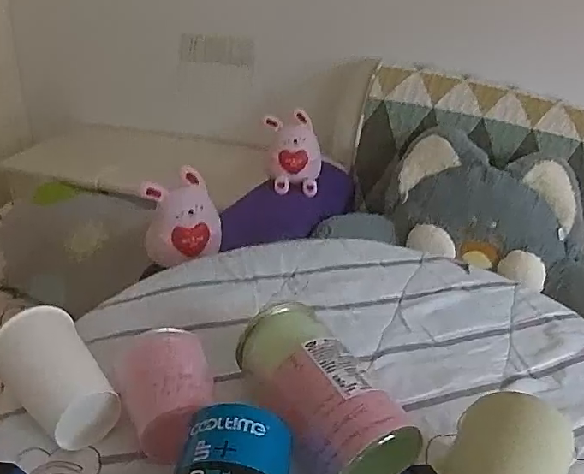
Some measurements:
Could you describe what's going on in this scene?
Several cups and containers in white, pink, pale green and blue are gathered on a light surface with dark stripes. Behind them sit two pink bunny toys with red hearts on their fronts and a large grey plush animal, near a cushion or headboard with a triangle pattern. A plain pale wall fills the background.
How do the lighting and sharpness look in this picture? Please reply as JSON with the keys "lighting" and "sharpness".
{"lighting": "soft and somewhat dim", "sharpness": "a bit soft, with fine details smeared"}
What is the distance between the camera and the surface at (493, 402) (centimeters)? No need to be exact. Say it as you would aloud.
Twenty-nine centimetres
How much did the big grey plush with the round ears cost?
The photo can't tell me what the plush cost.
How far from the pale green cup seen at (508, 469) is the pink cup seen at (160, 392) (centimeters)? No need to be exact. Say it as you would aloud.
Twenty-one centimetres
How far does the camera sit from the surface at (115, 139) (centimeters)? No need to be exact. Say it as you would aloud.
One hundred seventy centimetres
